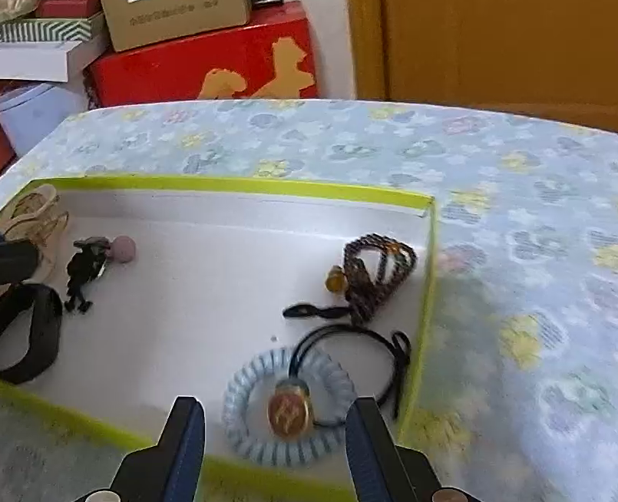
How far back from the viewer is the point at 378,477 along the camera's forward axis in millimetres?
85

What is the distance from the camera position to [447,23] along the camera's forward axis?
0.86 metres

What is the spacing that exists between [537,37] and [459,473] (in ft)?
3.29

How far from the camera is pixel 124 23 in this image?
0.71 metres

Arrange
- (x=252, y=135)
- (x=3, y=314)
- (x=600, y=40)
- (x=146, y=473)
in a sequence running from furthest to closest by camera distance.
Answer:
(x=600, y=40)
(x=252, y=135)
(x=3, y=314)
(x=146, y=473)

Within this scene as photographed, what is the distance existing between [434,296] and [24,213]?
25.1 cm

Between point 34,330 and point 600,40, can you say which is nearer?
point 34,330

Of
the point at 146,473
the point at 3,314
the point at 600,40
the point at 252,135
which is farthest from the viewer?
the point at 600,40

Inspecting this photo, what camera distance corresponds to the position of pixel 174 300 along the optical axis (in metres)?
0.24

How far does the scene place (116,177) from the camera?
0.930 ft

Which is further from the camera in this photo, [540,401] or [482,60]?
[482,60]

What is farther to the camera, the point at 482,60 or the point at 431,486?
the point at 482,60

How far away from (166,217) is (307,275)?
10.6 cm

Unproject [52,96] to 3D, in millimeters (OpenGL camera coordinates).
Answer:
(-430, 275, -693)

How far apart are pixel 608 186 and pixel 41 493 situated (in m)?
0.38

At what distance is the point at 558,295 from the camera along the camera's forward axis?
8.47 inches

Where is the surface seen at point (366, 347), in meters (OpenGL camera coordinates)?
(0.025, -0.042, -0.202)

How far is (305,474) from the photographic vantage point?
159mm

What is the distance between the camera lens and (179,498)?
0.267 feet

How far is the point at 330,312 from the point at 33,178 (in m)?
0.33

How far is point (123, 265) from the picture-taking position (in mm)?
262

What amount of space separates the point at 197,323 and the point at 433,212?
4.95 inches

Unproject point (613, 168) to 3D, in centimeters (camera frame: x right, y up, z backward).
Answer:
(22.6, 6.5, -29.4)
